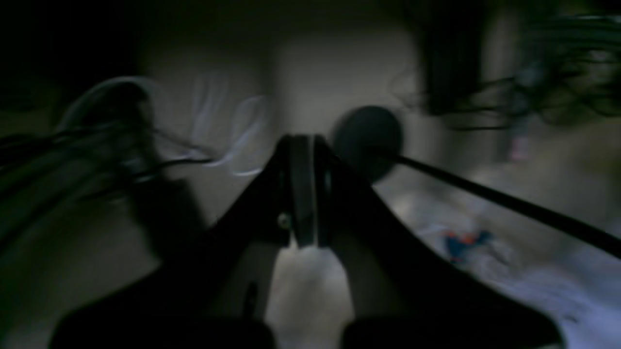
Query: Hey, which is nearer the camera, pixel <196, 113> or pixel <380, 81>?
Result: Pixel <196, 113>.
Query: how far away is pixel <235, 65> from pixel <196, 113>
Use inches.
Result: 2 inches.
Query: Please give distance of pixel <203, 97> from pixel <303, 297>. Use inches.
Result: 9 inches.
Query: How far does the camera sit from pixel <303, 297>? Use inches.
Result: 11 inches.
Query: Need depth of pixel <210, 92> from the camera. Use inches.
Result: 8 inches.
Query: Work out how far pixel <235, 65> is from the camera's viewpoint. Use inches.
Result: 8 inches.
